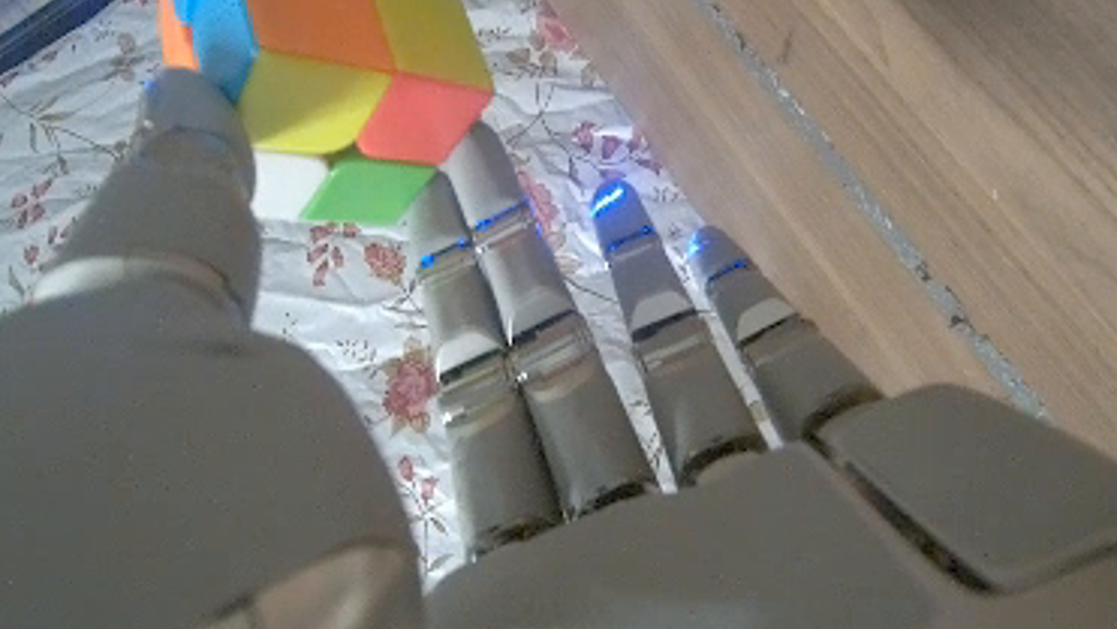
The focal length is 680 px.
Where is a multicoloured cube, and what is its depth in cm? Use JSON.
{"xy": [308, 7], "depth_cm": 11.3}
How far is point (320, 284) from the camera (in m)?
0.636
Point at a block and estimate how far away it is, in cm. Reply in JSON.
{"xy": [368, 188], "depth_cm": 14.3}
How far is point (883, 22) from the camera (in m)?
0.236
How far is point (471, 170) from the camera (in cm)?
15.1
